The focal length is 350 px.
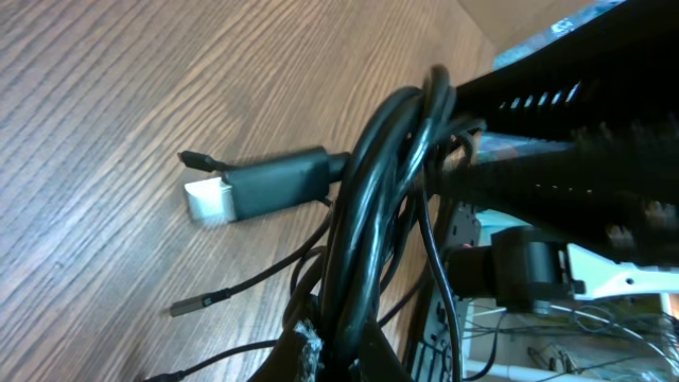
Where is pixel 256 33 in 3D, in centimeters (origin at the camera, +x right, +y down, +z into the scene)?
(-9.7, -18.1, 39.3)

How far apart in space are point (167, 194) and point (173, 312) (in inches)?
3.90

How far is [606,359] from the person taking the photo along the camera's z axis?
1198mm

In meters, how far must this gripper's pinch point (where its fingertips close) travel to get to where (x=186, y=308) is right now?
0.240

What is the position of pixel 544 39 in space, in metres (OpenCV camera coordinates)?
(0.421, -0.313, 0.705)

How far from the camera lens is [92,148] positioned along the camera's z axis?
0.899 feet

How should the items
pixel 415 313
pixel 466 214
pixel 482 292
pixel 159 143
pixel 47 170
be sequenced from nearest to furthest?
1. pixel 47 170
2. pixel 159 143
3. pixel 482 292
4. pixel 415 313
5. pixel 466 214

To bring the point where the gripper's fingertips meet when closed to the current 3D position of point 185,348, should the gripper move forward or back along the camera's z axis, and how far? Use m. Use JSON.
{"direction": "forward", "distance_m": 0.185}

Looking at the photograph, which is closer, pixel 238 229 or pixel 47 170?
pixel 47 170

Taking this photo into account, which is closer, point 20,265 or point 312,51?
point 20,265

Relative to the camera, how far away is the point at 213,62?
1.160ft

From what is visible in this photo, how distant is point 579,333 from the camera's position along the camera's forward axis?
3.942ft

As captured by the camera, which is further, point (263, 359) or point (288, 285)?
point (288, 285)

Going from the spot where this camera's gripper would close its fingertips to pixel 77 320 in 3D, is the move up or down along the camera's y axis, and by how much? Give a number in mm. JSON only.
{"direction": "down", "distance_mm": 59}

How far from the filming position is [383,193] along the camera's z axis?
8.4 centimetres

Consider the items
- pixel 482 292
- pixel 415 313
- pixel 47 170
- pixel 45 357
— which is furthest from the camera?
pixel 415 313

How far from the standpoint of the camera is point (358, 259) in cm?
8.1

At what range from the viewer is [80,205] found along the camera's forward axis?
26.1 cm

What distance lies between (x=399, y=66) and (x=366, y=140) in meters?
0.488

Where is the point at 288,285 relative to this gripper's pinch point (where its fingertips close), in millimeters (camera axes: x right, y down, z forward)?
(-52, 61, 250)

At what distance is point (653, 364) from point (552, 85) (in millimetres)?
1392

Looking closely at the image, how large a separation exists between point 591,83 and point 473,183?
51mm

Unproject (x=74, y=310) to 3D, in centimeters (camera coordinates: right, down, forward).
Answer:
(-19.1, 8.5, 24.5)

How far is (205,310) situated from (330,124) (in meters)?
0.249

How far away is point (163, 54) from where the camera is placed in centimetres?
32.5

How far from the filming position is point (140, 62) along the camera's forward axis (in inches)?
12.26

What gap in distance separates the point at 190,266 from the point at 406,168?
0.864ft
